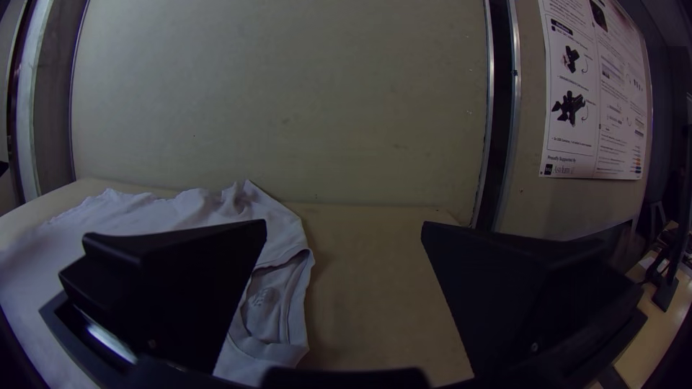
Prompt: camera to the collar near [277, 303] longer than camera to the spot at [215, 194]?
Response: no

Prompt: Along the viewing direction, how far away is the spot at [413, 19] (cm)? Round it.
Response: About 51 centimeters from the camera.

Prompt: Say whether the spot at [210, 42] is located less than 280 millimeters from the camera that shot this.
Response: no

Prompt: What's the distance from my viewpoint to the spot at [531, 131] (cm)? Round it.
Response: About 54 centimeters from the camera.

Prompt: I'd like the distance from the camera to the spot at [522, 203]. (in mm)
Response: About 582 millimeters.

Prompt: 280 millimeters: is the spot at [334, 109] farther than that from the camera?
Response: yes

